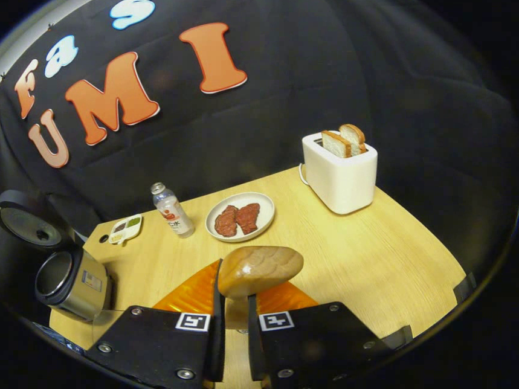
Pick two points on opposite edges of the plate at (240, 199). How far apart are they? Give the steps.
True size ≈ 19.4 cm
Edges: (207, 230), (274, 205)
Size in pixels = √((274 − 207)² + (230 − 205)²) = 72 px
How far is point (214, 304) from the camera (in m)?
0.082
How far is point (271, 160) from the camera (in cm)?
68.6
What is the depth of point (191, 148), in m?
0.644
